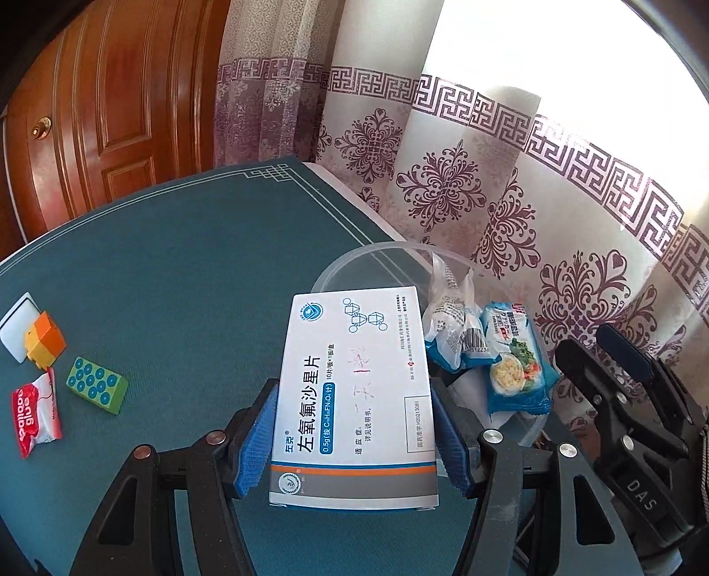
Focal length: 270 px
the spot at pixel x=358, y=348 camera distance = 4.5 inches
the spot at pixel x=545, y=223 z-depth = 8.5 inches
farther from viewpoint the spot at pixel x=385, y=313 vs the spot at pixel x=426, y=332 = the spot at pixel x=426, y=332
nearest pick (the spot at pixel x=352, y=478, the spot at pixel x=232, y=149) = the spot at pixel x=352, y=478
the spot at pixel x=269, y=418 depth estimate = 3.6 inches
